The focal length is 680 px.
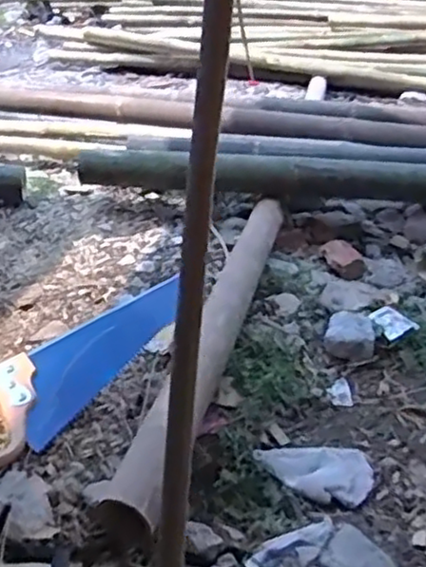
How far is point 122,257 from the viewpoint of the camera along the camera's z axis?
1.278 meters

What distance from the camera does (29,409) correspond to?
88.7 cm

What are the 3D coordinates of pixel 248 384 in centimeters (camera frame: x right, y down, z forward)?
(4.8, 13.7, 98.1)

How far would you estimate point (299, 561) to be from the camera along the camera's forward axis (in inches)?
29.20

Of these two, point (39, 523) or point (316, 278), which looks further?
point (316, 278)

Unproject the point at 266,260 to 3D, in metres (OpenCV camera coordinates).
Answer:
(0.097, -0.044, 1.259)

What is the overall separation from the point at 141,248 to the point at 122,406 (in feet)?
1.480

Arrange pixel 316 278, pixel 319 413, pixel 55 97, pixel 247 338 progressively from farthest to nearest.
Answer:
pixel 55 97 > pixel 316 278 > pixel 247 338 > pixel 319 413

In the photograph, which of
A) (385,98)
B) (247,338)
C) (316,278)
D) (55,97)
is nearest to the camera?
(247,338)

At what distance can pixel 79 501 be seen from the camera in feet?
2.594

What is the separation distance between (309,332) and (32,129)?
103.6cm

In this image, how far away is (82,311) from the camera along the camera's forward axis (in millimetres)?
1111

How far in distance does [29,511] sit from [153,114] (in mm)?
1208

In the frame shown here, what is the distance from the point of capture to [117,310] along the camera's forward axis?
110.3cm

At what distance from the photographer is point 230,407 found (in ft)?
3.090

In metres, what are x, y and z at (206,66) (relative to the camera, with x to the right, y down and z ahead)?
(-0.002, -0.075, 0.227)

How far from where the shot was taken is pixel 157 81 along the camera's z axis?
100.82 inches

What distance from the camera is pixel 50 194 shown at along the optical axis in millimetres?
1497

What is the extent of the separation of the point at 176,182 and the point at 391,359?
0.567 meters

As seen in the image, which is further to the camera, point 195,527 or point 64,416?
point 64,416

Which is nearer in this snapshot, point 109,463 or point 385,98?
point 109,463

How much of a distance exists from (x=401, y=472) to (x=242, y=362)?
0.253m

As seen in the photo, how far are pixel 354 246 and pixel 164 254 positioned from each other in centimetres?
37.7
